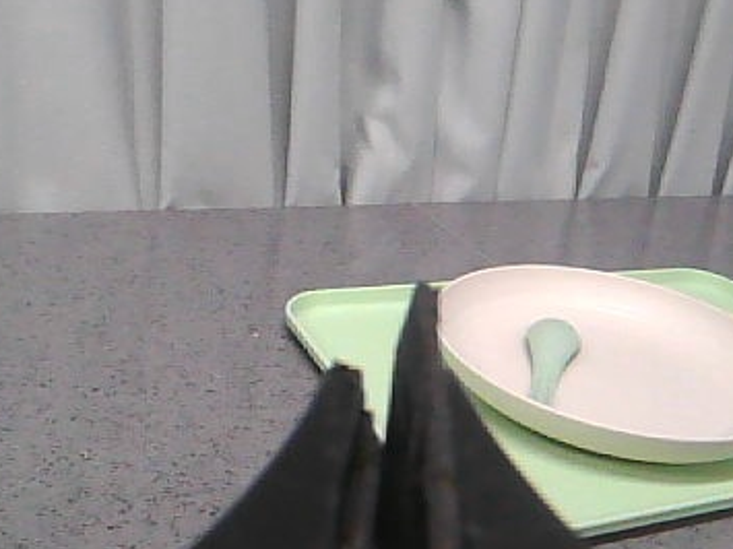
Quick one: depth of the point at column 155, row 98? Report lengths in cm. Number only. 79.6
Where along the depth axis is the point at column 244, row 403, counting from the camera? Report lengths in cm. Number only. 56.5
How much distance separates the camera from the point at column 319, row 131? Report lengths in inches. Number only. 33.9
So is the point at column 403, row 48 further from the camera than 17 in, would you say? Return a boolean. true
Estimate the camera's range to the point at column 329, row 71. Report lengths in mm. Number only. 838
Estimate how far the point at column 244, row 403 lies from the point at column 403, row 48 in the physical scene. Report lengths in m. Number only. 0.409
